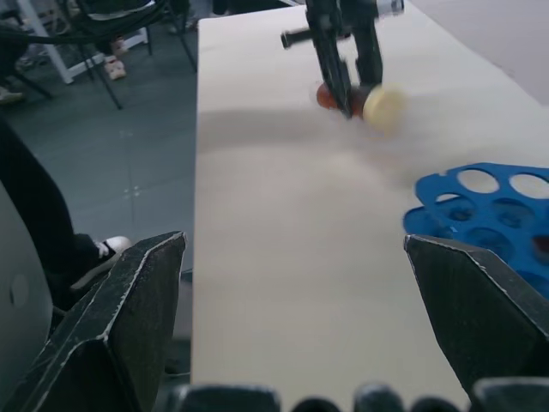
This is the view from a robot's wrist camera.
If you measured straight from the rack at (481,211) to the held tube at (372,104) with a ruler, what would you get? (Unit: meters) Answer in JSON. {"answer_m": 0.123}
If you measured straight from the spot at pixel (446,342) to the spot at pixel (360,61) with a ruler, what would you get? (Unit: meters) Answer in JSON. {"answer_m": 0.292}
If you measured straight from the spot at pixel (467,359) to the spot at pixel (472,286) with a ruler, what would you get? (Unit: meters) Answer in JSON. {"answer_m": 0.017}
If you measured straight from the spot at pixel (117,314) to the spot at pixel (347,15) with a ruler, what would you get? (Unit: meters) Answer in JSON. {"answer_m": 0.305}
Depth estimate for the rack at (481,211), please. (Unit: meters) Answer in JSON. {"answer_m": 0.234}
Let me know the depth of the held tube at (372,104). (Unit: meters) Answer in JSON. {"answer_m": 0.291}
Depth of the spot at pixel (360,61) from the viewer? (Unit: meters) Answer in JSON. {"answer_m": 0.315}
